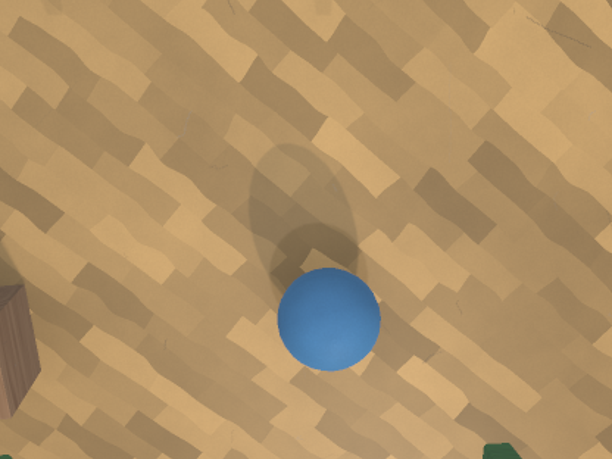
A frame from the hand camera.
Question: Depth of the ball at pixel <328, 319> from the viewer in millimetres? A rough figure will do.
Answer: 244 mm

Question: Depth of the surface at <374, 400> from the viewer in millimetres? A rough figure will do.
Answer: 298 mm

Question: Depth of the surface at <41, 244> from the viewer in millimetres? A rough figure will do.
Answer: 267 mm

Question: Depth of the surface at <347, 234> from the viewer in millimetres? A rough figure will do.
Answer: 275 mm

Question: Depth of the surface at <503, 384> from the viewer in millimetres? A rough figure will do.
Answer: 300 mm

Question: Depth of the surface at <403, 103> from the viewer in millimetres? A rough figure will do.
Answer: 262 mm

